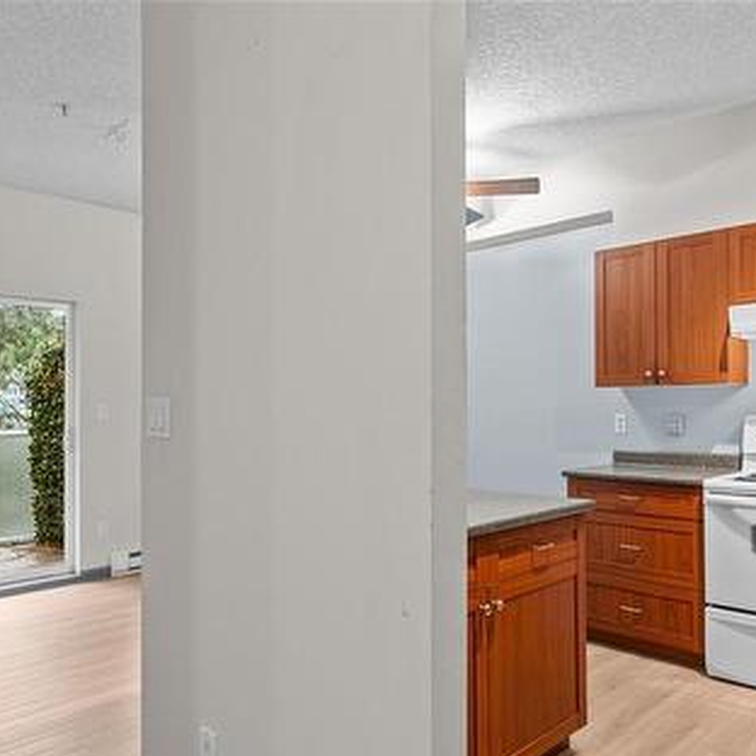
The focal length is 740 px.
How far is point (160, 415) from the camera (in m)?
1.988
